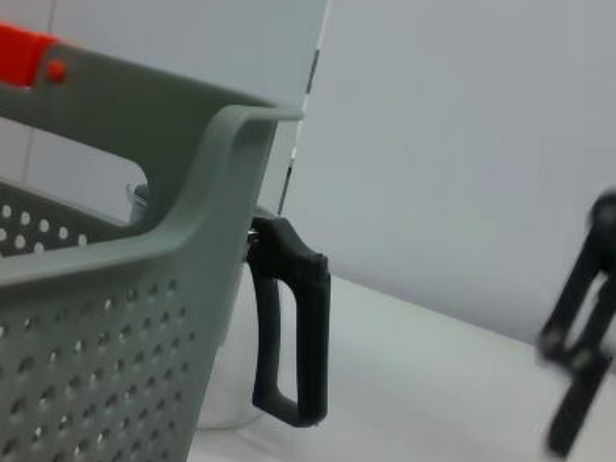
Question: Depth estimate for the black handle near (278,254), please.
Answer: 48.8 cm

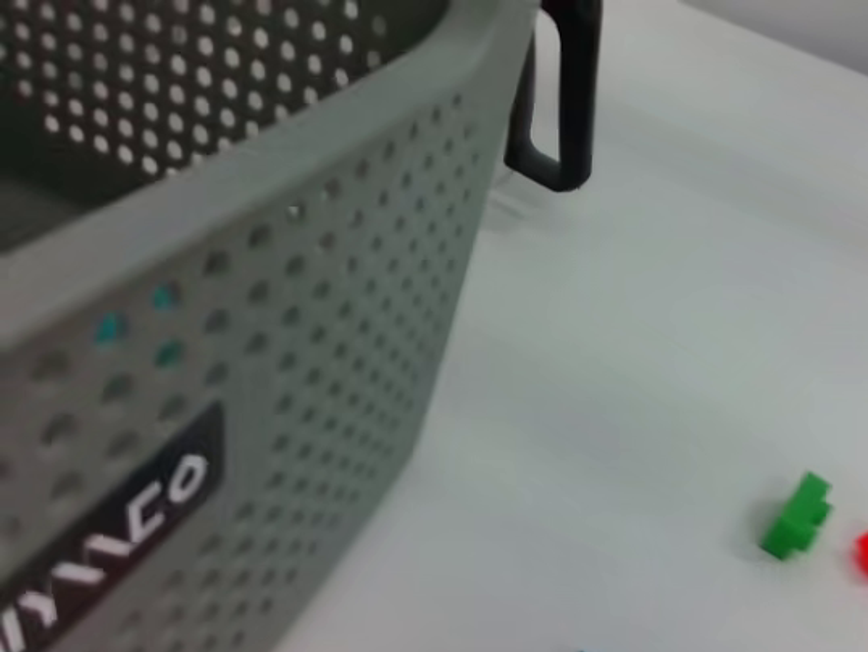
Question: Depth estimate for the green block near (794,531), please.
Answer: 31.9 cm

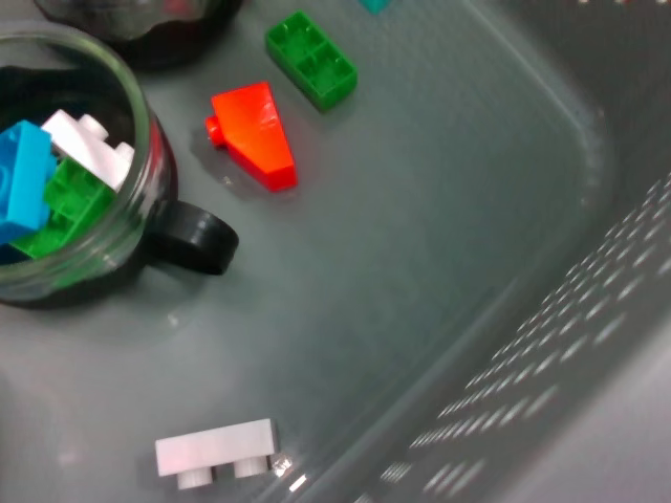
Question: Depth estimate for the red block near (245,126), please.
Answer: 20.5 cm

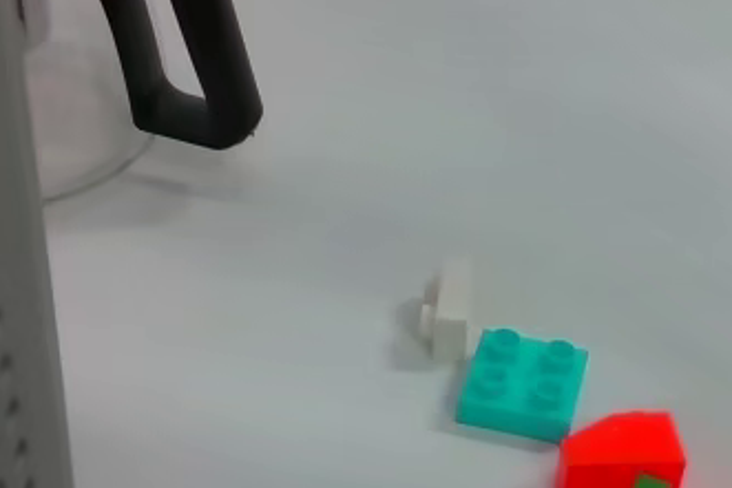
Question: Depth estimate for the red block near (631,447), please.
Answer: 34.0 cm

